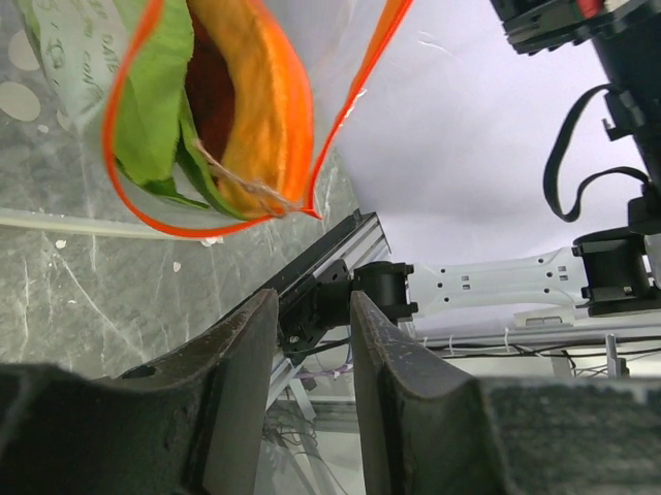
Prompt: How much distance lies between the surface at (x=289, y=317) and the surface at (x=347, y=271), point to point? Reply in plain English.
Response: They're about 171 mm apart.

Prompt: Say how far the surface at (x=311, y=461) is from the surface at (x=446, y=199). Reply in plain English.
Response: Approximately 703 mm.

Prompt: How far away from the viewer does the surface at (x=289, y=317) sit? Reply in plain English.
Response: Roughly 518 mm.

Prompt: Let me know the depth of the surface at (x=347, y=271). Reply in plain English.
Response: 660 mm.

Prompt: Tell me the distance between the camera and the surface at (x=71, y=200). Reply in plain English.
Response: About 328 mm from the camera.

